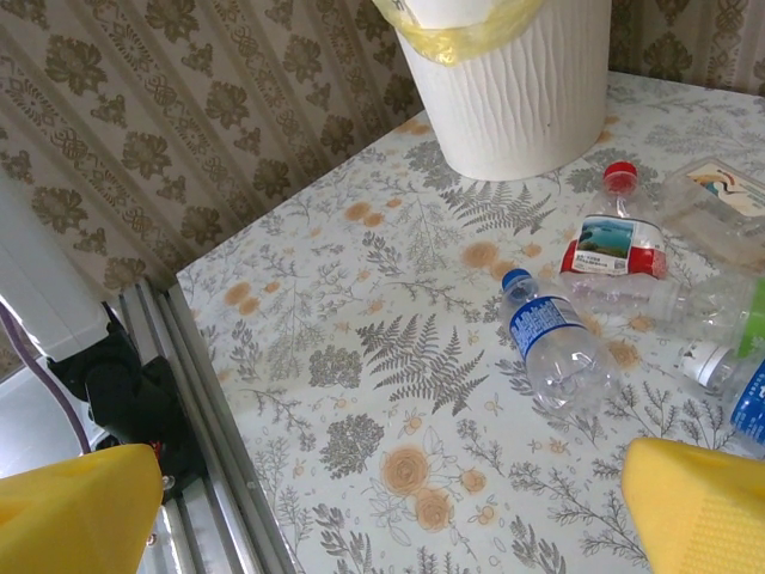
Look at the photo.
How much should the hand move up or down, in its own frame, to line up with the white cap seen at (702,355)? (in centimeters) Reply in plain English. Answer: In the end effector's frame, the vertical correction needed to align with the white cap seen at (702,355) is 10.8cm down.
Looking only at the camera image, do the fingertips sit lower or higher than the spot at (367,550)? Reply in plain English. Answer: In the camera image, the fingertips appear higher than the spot at (367,550).
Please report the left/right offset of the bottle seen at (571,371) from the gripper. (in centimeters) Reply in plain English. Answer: The side offset from the fingertips to the bottle seen at (571,371) works out to 13.3cm to the right.
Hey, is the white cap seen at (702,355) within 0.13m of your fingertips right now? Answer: No.
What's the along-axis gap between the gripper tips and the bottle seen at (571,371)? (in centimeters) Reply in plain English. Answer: Projected onto the approach axis, the distance from the fingertips to the bottle seen at (571,371) comes to 20.4cm.
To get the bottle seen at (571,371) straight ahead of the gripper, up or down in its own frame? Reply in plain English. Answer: In the gripper's own frame, pointing straight at the bottle seen at (571,371) requires the gripper to move down.
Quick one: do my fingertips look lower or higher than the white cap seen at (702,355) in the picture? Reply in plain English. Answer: In the picture, the fingertips appear lower than the white cap seen at (702,355).
